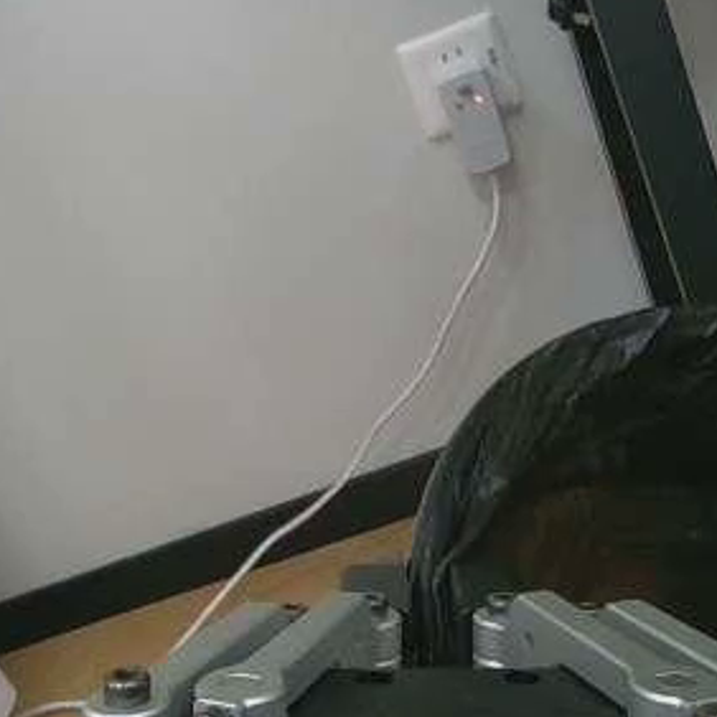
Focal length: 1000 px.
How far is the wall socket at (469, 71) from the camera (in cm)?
83.3
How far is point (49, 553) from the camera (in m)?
1.04
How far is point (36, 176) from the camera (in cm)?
87.9
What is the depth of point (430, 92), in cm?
84.6
